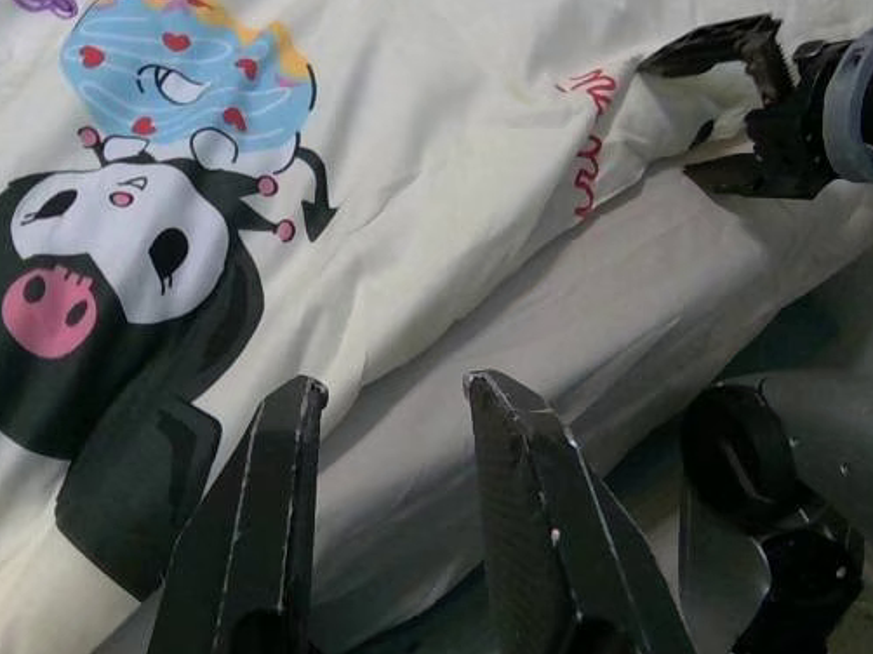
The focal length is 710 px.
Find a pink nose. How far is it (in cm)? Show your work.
Location: (47, 305)
Edges: (2, 312), (96, 312)
Apparent span = 96 - 2 = 94 px
True span ≈ 3.6 cm
Depth = focal length × true span / apparent span = 710 × 3.6 / 94 = 27.2 cm
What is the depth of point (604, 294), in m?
0.369
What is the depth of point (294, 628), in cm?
7.3
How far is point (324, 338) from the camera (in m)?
0.307
